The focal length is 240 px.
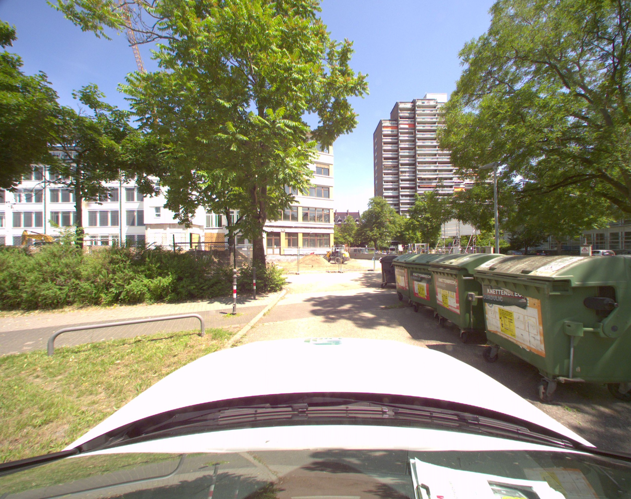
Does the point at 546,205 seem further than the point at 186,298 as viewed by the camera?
Yes

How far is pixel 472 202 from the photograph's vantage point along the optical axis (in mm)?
14017

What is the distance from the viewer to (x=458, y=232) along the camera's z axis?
29820 millimetres

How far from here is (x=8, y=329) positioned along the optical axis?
476 centimetres

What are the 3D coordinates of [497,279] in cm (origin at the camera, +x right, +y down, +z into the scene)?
(219, 38, 291)

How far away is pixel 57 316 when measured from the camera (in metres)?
5.80

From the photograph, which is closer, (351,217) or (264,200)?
(264,200)

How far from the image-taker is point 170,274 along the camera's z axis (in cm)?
756

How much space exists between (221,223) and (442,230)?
39.8 meters

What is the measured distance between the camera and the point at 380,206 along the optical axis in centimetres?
4933

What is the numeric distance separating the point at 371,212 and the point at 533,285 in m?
47.2

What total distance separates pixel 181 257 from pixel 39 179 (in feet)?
15.8

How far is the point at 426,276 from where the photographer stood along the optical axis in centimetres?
542

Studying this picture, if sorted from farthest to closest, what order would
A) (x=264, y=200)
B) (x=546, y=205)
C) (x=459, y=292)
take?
(x=546, y=205) → (x=264, y=200) → (x=459, y=292)

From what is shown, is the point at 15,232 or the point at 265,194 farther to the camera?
the point at 15,232

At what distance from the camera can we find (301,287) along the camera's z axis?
421 inches

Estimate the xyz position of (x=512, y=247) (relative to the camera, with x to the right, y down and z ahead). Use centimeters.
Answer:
(3805, -11, 4670)

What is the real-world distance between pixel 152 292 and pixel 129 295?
0.69m

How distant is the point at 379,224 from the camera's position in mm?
50821

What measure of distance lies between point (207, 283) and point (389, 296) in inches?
248

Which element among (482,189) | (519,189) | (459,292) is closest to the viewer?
(459,292)

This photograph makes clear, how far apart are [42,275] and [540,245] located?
59.7 metres

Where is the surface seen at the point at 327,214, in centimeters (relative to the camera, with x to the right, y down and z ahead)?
(125, -572, 4059)
